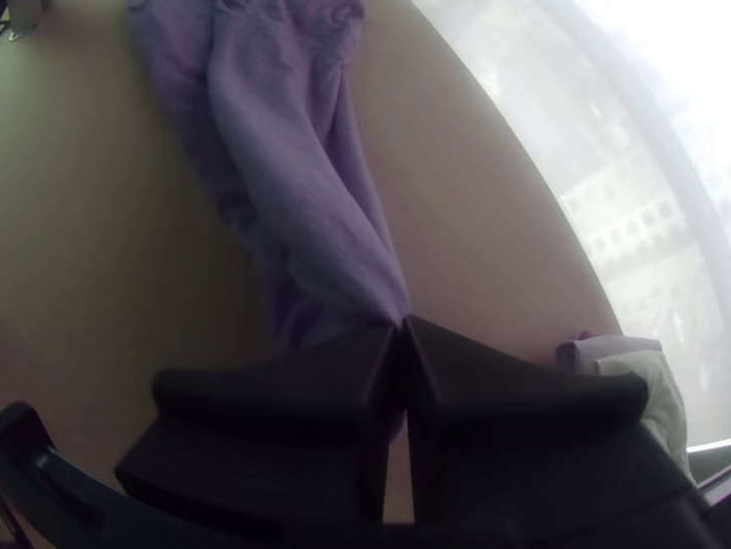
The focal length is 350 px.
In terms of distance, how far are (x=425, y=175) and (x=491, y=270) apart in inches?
4.97

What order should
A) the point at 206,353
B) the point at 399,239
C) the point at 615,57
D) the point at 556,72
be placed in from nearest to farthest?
the point at 206,353 < the point at 399,239 < the point at 615,57 < the point at 556,72

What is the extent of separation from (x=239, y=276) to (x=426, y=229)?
184 mm

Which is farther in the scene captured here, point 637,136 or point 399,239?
point 637,136

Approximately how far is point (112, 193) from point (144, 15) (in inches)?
9.15

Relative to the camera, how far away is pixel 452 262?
13.32 inches

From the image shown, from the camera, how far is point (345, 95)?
0.326m

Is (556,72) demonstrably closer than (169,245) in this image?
No

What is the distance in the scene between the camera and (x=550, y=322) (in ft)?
1.213

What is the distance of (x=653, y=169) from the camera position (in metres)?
0.466

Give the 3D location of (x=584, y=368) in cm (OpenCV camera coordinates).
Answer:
(20.8, 9.8, 28.3)

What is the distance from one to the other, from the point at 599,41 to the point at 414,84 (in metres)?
0.428

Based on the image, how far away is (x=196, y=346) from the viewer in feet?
0.741

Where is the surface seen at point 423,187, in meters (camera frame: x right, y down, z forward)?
(0.061, -0.091, 0.356)

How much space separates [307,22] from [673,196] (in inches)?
26.92

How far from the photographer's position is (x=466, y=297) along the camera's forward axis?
33.1cm

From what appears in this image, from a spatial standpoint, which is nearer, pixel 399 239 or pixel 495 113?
pixel 399 239

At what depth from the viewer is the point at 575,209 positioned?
25.10 inches

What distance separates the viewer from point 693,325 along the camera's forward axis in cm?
46.3

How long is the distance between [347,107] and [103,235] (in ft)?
0.847

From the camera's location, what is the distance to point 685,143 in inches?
15.35

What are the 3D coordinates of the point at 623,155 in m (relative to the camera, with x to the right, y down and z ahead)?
(0.497, -0.219, 0.509)

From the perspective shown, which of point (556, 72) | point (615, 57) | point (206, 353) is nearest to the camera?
point (206, 353)
